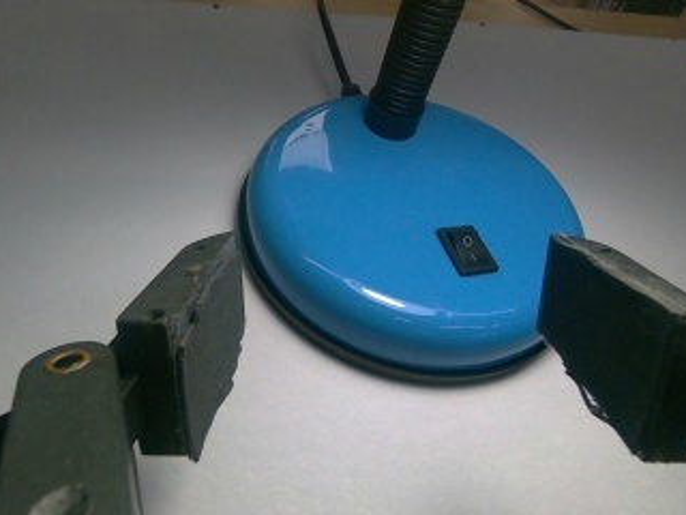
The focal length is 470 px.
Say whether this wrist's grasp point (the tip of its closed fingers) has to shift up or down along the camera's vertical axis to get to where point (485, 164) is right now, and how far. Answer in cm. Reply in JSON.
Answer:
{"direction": "up", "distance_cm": 4.2}

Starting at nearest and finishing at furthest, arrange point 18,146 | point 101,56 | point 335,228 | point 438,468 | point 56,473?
point 56,473
point 438,468
point 335,228
point 18,146
point 101,56

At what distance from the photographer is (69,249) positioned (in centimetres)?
16.6

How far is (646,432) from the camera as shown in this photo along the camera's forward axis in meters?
0.07

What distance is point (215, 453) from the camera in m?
0.13

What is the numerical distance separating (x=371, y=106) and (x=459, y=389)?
118 mm

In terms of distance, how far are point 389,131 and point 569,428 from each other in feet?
0.43

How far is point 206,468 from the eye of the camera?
0.13 metres

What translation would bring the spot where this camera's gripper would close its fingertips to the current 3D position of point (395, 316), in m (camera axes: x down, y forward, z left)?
(0.017, 0.035, -0.006)

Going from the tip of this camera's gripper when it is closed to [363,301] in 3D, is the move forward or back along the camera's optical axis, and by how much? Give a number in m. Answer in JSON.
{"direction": "forward", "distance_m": 0.036}

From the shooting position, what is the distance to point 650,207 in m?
0.25

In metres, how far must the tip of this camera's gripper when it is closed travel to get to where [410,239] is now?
0.06

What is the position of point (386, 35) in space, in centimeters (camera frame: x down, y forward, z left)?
(-15.3, 32.0, -3.0)

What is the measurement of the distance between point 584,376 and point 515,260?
0.280 feet

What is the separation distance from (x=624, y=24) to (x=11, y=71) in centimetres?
53.3

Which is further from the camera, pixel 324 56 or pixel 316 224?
pixel 324 56

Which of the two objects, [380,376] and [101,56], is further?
[101,56]

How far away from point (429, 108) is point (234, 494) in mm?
181

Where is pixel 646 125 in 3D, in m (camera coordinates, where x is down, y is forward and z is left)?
(-0.088, 0.306, -0.202)

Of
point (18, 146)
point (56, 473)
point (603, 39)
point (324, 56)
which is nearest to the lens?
point (56, 473)

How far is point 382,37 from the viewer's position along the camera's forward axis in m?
0.32

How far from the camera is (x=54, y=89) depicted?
222 millimetres

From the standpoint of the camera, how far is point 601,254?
0.09m

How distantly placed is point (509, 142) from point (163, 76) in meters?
0.18

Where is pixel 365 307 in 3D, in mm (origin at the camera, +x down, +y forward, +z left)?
(16, 147, -7)

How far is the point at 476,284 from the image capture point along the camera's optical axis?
0.16 meters

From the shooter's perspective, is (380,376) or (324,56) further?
(324,56)
